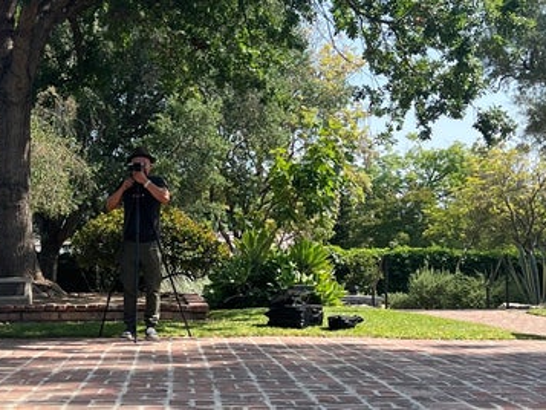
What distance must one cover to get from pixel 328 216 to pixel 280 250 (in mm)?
1685

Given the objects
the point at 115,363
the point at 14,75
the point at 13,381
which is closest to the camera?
the point at 13,381

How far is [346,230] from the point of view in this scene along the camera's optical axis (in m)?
41.9

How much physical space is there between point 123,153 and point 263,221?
674 cm

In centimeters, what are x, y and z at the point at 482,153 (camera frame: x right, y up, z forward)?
(841, 208, 3480)

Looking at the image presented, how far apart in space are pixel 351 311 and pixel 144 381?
6699 millimetres

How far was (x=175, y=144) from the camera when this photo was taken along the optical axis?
757 inches

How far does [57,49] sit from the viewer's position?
531 inches

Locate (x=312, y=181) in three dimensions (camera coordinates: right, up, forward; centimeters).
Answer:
(60, 36, 1283)

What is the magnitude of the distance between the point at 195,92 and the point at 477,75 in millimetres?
5061

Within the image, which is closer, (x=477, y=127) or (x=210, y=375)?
(x=210, y=375)

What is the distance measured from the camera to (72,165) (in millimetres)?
16539

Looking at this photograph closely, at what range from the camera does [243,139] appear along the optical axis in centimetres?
2386

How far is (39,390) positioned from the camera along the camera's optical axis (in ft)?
15.3

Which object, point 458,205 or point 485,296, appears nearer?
point 485,296

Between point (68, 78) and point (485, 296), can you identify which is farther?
point (485, 296)

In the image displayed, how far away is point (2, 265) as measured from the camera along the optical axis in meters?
10.5

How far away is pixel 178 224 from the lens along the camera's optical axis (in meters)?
13.0

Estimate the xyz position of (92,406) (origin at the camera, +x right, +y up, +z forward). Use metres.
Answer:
(-0.93, -1.04, 4.19)

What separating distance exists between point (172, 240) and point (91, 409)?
890 cm

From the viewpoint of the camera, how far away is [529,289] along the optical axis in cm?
1726

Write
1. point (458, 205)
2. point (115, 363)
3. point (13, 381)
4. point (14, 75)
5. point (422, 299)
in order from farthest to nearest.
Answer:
point (458, 205) > point (422, 299) > point (14, 75) > point (115, 363) > point (13, 381)

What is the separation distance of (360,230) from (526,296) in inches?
1001
